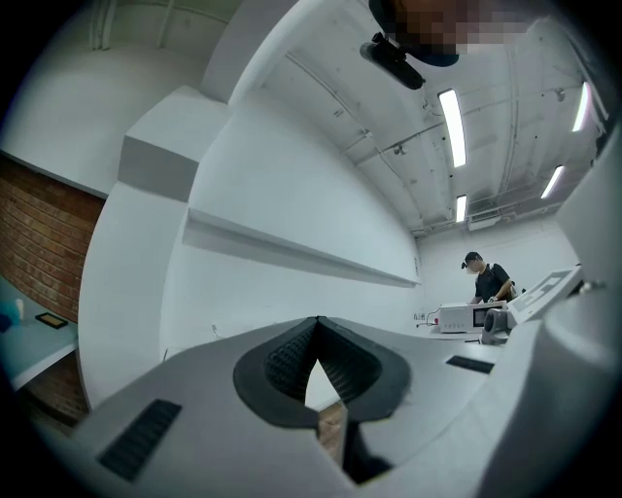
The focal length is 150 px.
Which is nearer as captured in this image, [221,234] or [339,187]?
[221,234]

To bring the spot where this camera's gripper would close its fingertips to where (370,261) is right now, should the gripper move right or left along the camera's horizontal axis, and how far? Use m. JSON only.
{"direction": "right", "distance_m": 0.659}

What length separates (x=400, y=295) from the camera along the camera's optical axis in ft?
8.61

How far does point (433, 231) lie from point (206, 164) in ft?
17.05

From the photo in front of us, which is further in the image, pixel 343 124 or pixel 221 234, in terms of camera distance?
pixel 343 124

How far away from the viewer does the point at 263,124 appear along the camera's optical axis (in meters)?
0.96

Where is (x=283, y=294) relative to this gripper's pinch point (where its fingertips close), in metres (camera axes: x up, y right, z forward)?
(-0.268, -0.219, 0.875)

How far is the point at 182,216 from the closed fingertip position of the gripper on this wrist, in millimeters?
739

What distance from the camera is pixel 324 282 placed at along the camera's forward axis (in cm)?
127.6

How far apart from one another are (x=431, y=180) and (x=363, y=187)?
1610mm

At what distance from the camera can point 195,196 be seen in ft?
1.92

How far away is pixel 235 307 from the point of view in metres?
0.76

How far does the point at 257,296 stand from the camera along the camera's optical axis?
0.86 m

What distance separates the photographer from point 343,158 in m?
1.77

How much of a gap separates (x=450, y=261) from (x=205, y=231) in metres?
5.46

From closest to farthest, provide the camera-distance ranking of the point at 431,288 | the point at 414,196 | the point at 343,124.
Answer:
the point at 343,124 → the point at 414,196 → the point at 431,288

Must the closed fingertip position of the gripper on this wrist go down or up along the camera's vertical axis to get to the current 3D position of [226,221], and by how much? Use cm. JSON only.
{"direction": "up", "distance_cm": 19.4}

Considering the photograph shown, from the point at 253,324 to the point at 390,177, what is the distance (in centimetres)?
268.3

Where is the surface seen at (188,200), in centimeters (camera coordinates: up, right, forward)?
(21.6, -57.0, 53.0)

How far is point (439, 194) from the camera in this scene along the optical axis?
2495 millimetres

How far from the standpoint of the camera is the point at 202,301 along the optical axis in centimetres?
64.5

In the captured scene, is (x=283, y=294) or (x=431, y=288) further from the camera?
(x=431, y=288)

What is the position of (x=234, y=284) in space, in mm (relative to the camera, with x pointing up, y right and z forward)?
(-212, -460, 782)

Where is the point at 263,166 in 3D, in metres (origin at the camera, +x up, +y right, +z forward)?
(0.555, -0.338, 0.896)

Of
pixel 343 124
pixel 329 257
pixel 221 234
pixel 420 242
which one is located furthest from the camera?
pixel 420 242

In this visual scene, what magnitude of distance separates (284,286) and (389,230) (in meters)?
2.12

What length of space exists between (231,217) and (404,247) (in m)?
3.29
